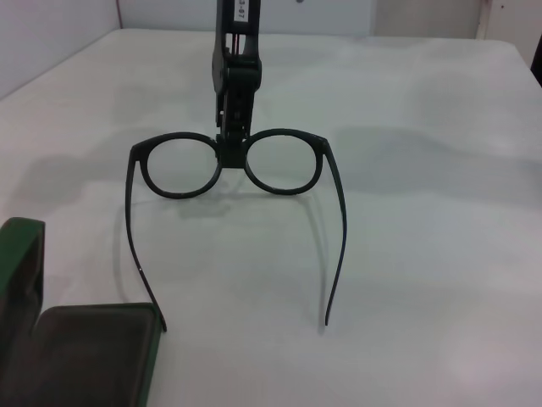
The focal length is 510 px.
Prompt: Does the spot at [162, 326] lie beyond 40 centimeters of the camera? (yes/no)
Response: no

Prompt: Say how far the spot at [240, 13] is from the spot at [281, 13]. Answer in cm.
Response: Straight line: 49.6 centimeters.

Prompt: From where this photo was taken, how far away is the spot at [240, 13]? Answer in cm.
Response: Roughly 30.4 centimeters from the viewpoint.

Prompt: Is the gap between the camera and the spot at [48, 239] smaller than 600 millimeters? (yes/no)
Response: yes

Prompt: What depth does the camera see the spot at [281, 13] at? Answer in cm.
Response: Close to 76.8 centimeters.

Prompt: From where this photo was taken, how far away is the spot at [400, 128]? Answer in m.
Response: Around 0.504 meters.

